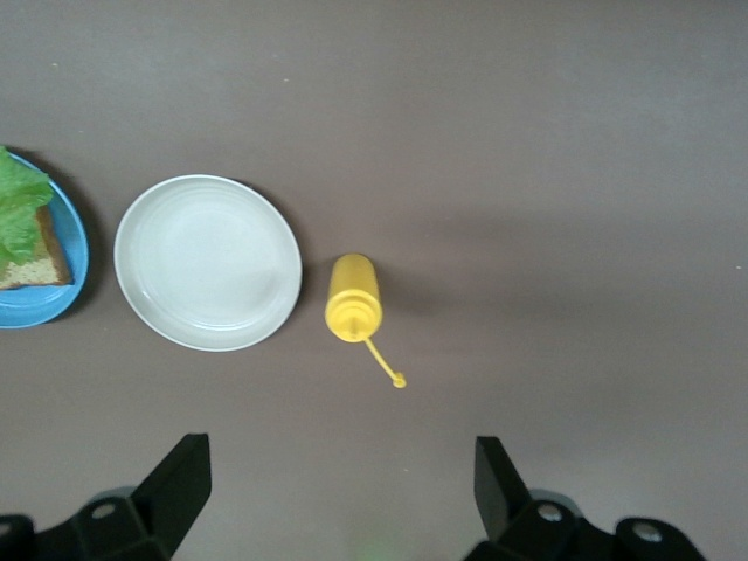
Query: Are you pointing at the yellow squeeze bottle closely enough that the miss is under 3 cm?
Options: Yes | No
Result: Yes
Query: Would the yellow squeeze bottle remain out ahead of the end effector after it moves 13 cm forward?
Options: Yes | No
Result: Yes
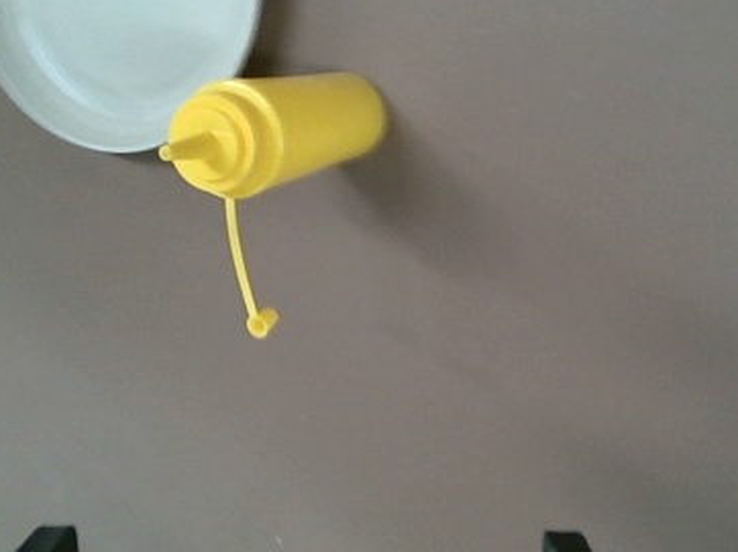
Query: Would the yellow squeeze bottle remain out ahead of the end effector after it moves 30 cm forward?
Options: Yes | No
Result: No
